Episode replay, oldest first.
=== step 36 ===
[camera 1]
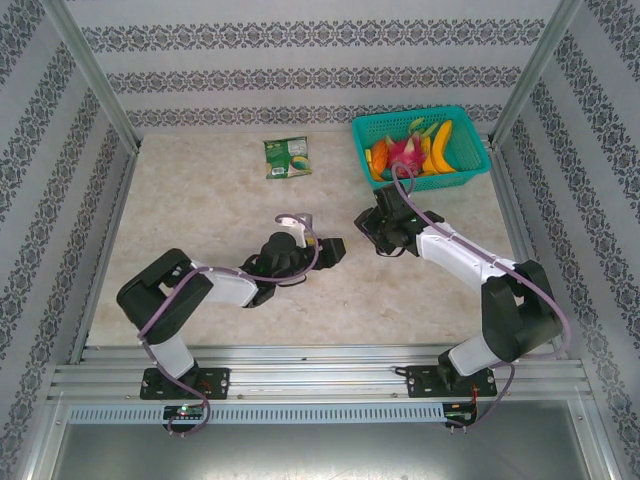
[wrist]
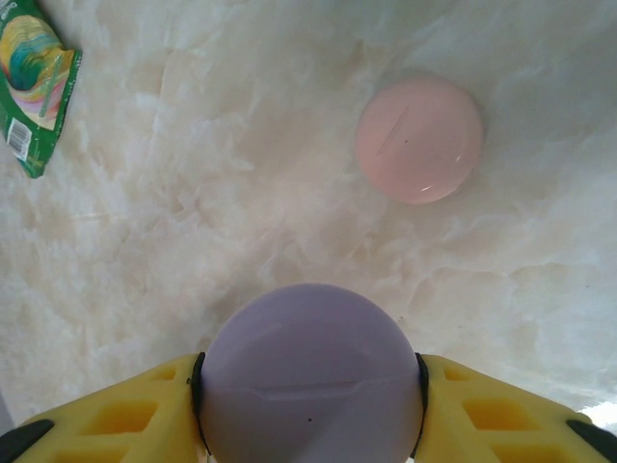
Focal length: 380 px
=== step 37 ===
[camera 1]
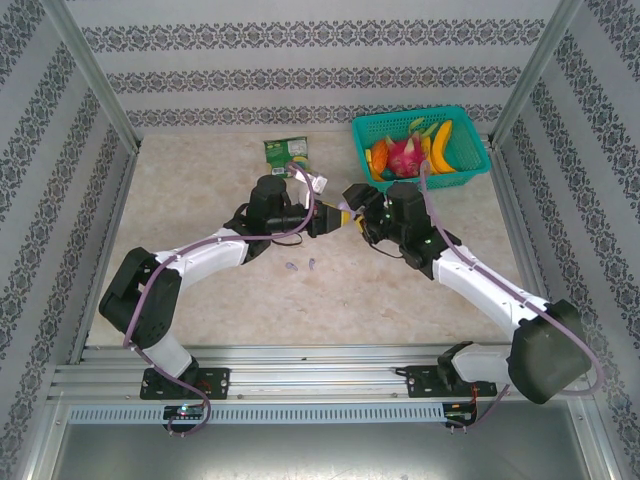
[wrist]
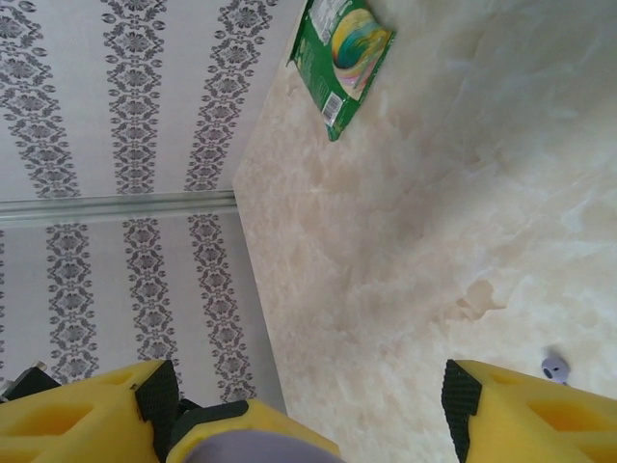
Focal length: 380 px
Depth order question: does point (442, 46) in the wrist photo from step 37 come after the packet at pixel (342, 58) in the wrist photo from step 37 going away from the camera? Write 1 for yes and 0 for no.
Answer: 0
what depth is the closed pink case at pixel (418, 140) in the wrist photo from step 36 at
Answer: approximately 14 cm
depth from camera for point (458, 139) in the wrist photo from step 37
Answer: approximately 30 cm
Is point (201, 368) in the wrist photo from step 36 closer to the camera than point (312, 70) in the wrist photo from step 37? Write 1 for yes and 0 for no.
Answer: 1
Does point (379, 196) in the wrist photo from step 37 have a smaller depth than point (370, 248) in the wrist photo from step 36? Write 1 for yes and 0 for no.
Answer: 0
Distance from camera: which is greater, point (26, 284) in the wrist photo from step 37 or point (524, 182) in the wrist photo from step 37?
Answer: point (26, 284) in the wrist photo from step 37
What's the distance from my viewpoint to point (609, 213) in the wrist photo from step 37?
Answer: approximately 21 cm
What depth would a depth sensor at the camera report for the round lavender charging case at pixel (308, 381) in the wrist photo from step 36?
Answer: approximately 8 cm
